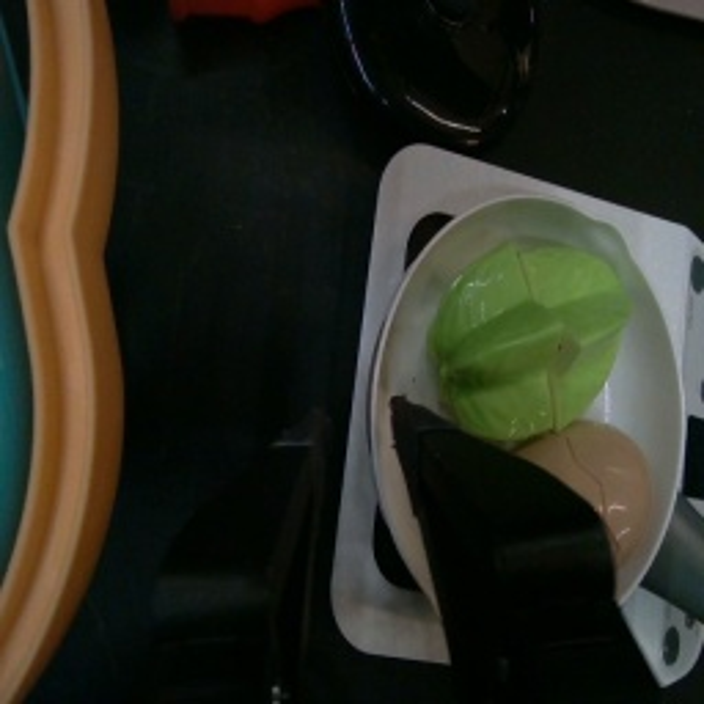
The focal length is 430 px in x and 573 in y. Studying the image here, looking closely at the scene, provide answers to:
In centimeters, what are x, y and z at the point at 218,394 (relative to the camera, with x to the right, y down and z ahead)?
(-6.1, 1.3, 19.4)

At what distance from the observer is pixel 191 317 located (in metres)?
0.194

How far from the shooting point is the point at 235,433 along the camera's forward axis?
0.640 ft

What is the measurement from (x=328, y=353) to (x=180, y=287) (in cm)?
7.1

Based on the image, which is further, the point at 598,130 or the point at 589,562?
the point at 598,130

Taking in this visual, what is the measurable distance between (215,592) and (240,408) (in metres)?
0.130

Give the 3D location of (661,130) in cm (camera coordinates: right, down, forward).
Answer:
(18.0, -9.9, 25.0)

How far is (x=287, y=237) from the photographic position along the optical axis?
20.5cm

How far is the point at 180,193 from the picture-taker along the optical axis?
19.6cm

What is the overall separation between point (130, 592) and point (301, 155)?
168 mm

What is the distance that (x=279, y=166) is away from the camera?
0.678 ft

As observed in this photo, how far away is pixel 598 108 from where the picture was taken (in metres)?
0.243

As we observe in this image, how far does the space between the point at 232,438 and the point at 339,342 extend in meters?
0.059

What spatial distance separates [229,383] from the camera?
0.195m

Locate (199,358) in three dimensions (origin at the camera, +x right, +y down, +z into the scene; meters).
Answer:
(-0.069, 0.001, 0.194)

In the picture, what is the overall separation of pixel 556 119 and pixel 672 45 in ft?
0.282

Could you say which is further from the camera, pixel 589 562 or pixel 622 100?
pixel 622 100

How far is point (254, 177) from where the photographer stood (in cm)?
20.4

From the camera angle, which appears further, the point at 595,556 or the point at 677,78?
the point at 677,78

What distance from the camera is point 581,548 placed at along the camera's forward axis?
72mm
